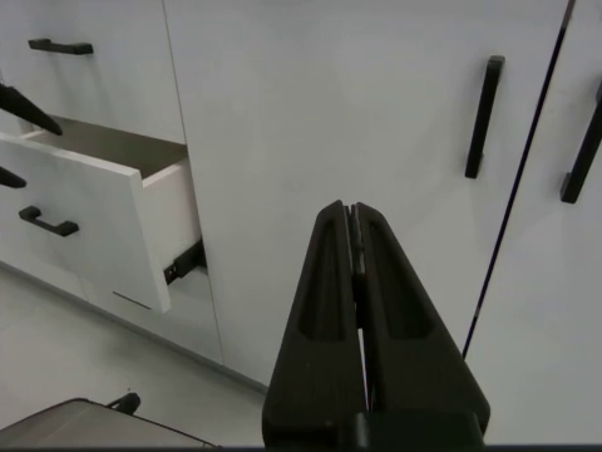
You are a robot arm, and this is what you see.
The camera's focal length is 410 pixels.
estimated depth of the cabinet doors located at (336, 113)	441 mm
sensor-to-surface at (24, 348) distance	942 mm
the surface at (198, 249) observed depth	664 mm
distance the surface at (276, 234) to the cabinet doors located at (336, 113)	197 mm
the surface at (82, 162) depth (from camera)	532 mm
